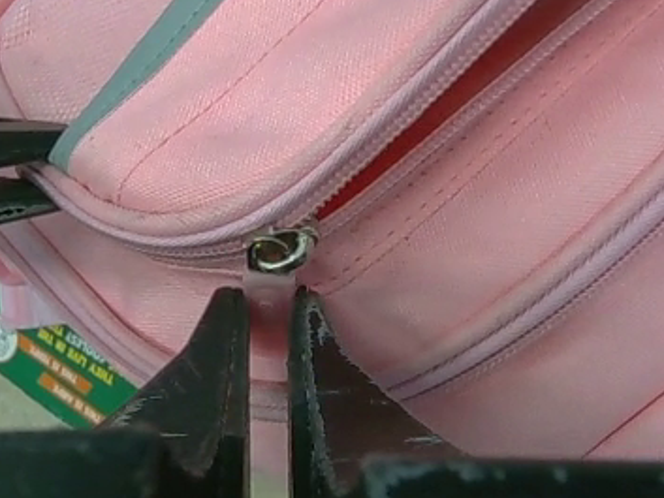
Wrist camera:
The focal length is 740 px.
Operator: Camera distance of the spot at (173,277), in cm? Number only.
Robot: 17
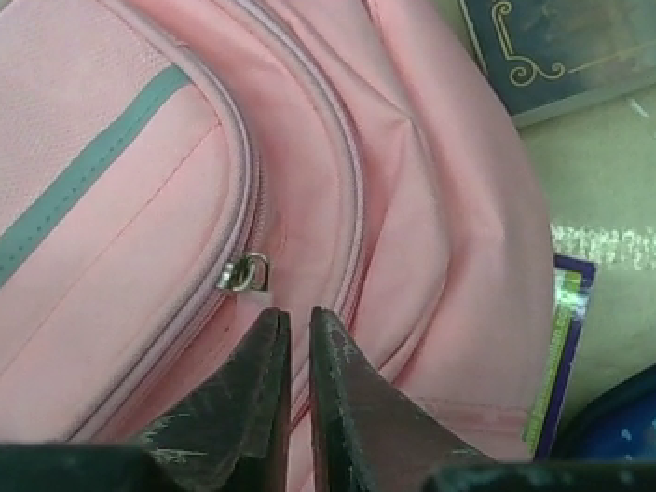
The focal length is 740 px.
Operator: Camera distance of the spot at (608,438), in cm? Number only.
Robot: 21
